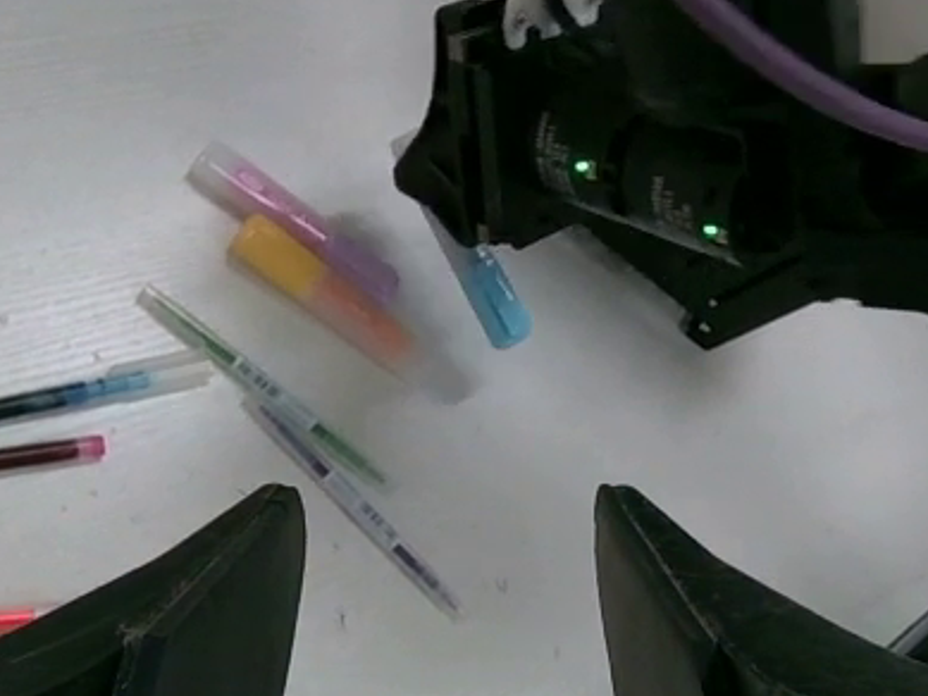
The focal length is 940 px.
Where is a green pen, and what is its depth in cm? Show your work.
Pixel: (168, 313)
Edges: (142, 292), (384, 485)
Size in the image = sqrt((384 - 142)^2 + (485 - 292)^2) = 310 px
Actual size ≈ 14.6 cm
Distance from the camera = focal length * actual size / size in the image = 940 * 14.6 / 310 = 44.3 cm
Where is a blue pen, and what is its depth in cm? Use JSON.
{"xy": [177, 373], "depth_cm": 42.6}
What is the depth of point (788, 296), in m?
0.53
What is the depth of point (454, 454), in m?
0.49
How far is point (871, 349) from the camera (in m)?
0.69
